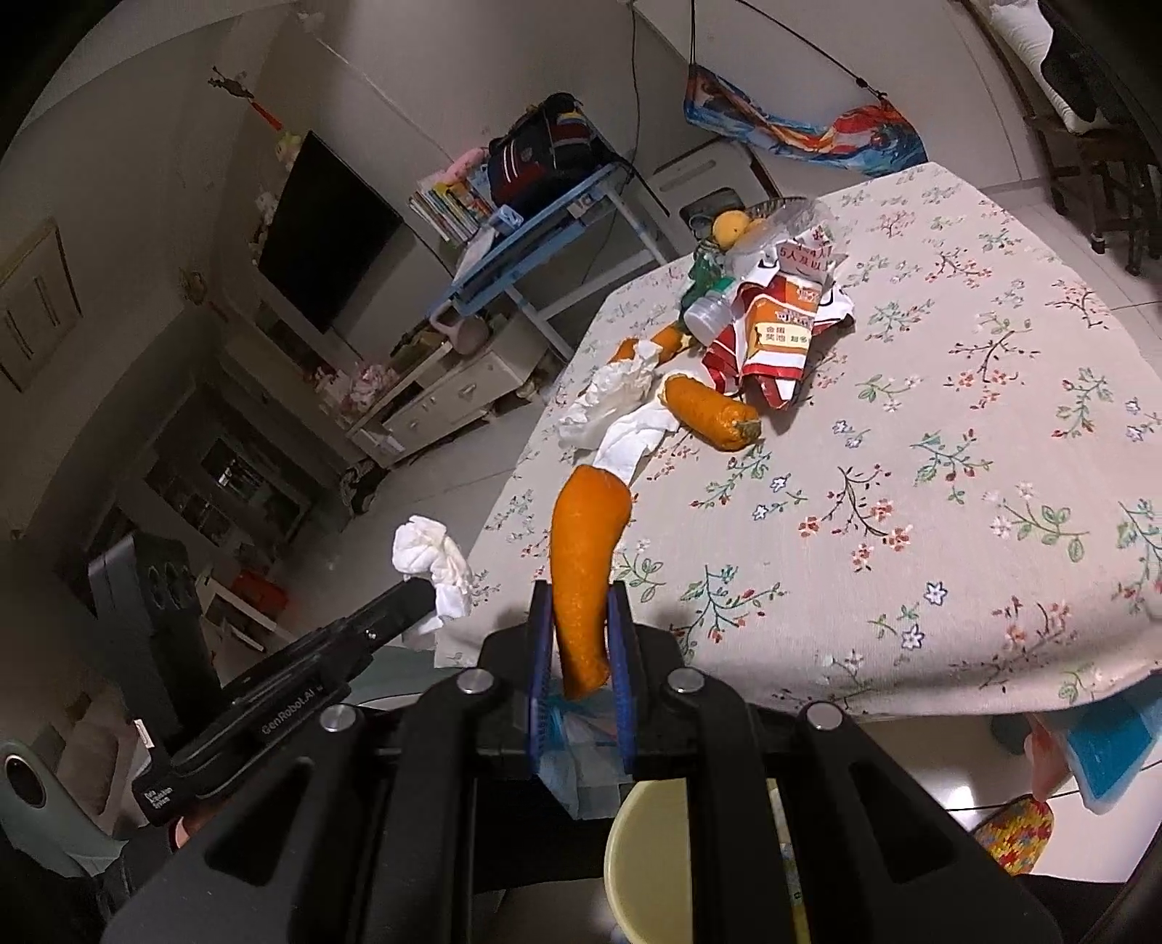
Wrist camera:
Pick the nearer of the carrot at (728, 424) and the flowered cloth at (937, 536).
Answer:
The flowered cloth
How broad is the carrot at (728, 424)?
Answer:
Around 28mm
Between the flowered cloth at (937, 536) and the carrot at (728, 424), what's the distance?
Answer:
Around 138mm
